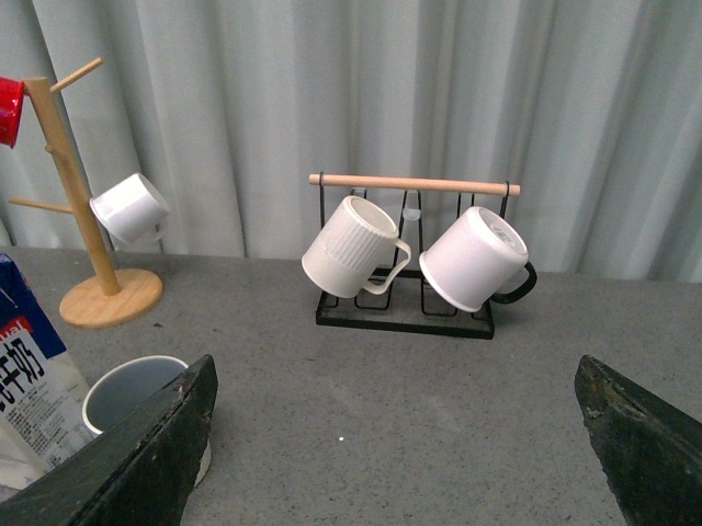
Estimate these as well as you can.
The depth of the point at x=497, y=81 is 55.6 cm.
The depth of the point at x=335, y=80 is 56.8 cm.
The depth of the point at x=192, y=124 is 59.5 cm.
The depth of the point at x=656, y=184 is 60.2 cm.
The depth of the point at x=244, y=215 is 69.3 cm.
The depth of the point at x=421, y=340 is 53.8 cm.
